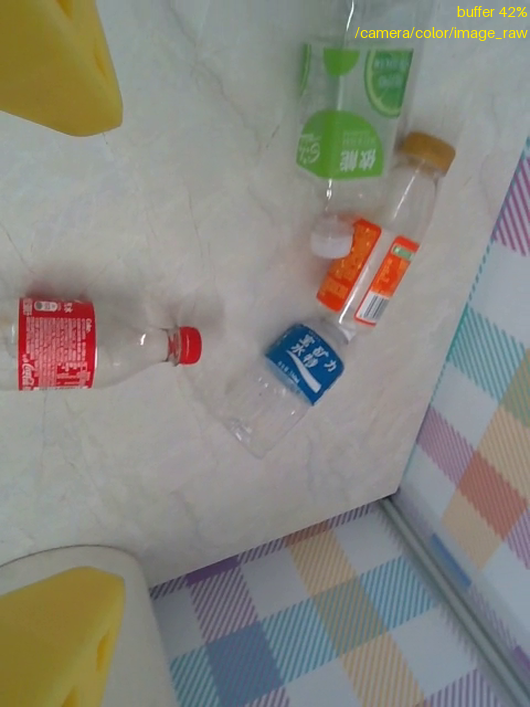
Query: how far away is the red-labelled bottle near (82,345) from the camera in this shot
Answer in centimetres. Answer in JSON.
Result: {"answer_cm": 27.8}
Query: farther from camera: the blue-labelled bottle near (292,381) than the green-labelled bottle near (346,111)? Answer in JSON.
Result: {"answer": true}
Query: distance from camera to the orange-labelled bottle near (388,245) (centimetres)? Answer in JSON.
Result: {"answer_cm": 33.2}
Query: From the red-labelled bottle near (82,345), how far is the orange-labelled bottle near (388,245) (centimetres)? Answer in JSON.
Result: {"answer_cm": 23.2}
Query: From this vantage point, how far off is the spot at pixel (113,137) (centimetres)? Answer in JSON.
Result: {"answer_cm": 26.6}
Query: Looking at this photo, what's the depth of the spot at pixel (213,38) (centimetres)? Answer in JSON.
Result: {"answer_cm": 25.6}
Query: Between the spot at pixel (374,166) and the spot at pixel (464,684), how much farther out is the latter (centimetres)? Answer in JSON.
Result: {"answer_cm": 31.3}
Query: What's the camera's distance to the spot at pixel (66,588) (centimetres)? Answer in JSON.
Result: {"answer_cm": 8.7}
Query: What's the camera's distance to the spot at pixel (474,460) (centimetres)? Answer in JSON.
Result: {"answer_cm": 58.4}
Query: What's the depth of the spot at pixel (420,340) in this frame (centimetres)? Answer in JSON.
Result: {"answer_cm": 51.7}
